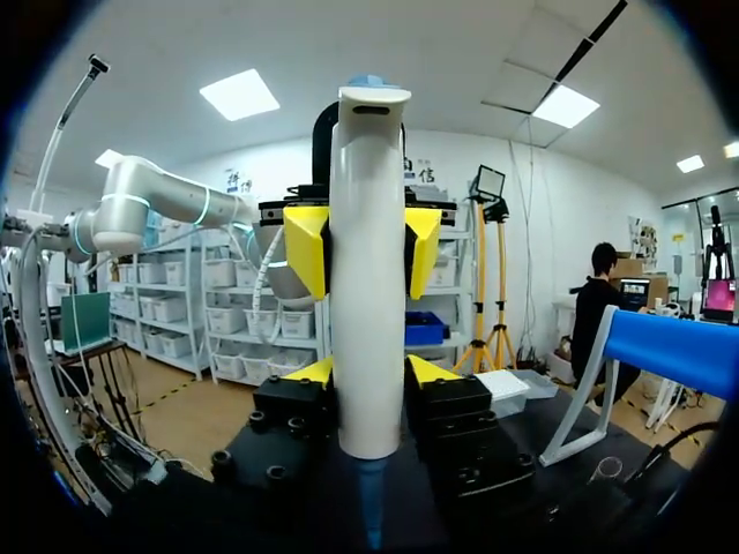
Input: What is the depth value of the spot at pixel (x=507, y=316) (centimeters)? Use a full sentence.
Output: The spot at pixel (x=507, y=316) is at a depth of 224.6 centimeters.
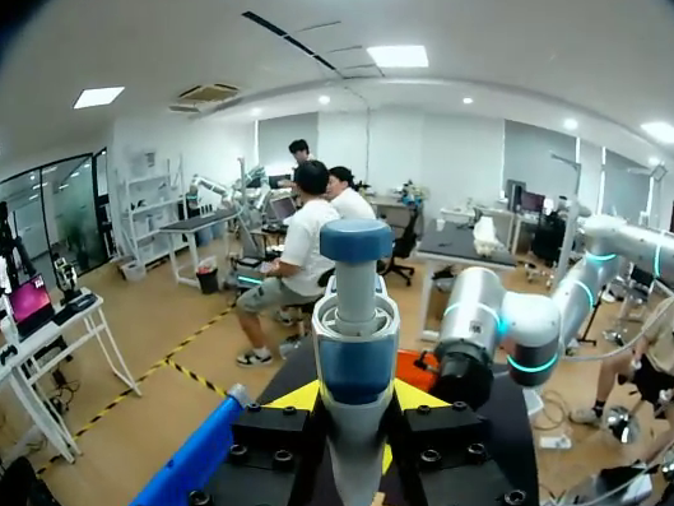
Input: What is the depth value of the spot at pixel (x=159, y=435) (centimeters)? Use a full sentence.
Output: The spot at pixel (x=159, y=435) is at a depth of 106.1 centimeters.
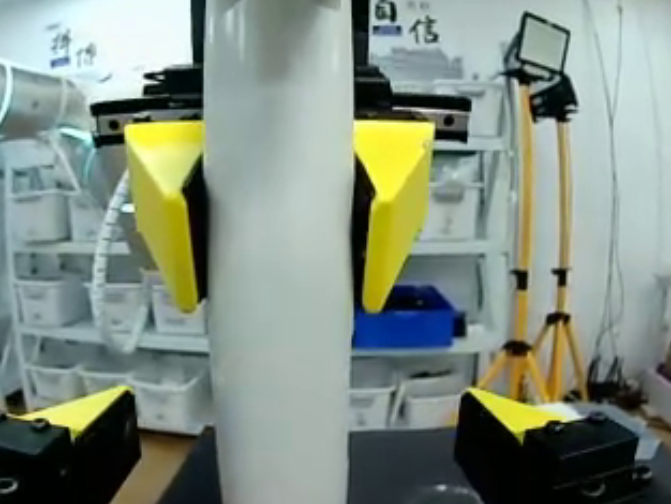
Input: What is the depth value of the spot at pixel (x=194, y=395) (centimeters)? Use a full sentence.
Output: The spot at pixel (x=194, y=395) is at a depth of 186.9 centimeters.
